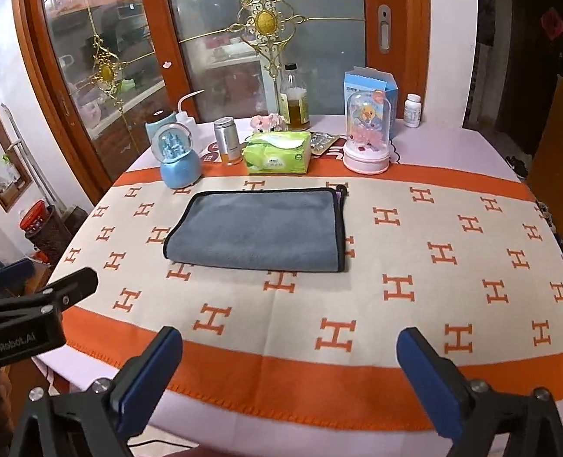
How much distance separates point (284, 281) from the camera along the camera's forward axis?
1.253 ft

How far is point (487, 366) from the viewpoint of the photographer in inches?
9.30

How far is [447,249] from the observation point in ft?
1.247

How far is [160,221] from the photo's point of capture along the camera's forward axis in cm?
52.0

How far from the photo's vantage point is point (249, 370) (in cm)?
29.3

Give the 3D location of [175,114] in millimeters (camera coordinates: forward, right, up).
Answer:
(675, -306, 335)

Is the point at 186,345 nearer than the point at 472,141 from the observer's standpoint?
Yes

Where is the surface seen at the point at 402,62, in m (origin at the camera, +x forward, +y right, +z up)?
(0.636, 0.362, 0.520)

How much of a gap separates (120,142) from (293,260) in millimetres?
1184

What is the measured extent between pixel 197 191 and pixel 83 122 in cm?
105.1

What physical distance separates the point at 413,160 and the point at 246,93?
1.963ft

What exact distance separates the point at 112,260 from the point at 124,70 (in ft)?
2.740

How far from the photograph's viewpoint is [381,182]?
0.519m

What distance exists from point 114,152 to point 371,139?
1.246 metres

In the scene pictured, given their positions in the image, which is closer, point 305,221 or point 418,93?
point 305,221

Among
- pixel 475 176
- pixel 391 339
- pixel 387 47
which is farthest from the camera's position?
pixel 387 47

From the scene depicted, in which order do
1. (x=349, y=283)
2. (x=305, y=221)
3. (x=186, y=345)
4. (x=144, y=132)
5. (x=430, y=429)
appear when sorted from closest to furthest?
(x=430, y=429) → (x=186, y=345) → (x=349, y=283) → (x=305, y=221) → (x=144, y=132)

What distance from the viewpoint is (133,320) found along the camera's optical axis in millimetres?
360

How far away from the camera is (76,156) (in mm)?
1060

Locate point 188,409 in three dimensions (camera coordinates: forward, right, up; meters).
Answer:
(0.259, -0.119, -0.223)

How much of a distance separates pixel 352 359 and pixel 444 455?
0.590ft

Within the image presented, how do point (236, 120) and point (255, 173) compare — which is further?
point (236, 120)

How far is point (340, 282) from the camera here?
368mm
